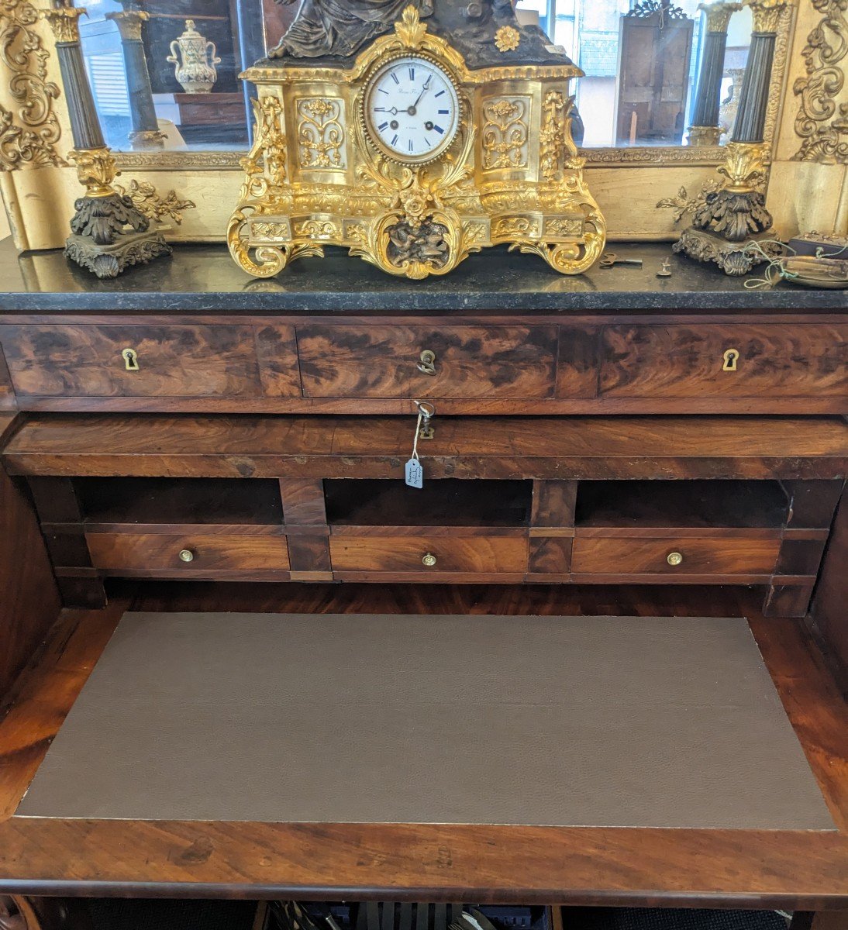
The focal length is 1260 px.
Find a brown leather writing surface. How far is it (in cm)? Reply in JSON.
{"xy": [430, 725], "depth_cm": 134.5}
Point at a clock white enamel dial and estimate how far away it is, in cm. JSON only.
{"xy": [411, 110], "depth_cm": 138.4}
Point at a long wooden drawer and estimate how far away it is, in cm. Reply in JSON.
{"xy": [428, 361], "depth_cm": 138.4}
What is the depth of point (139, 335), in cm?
139.7
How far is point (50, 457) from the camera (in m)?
1.404
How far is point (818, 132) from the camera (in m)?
1.471
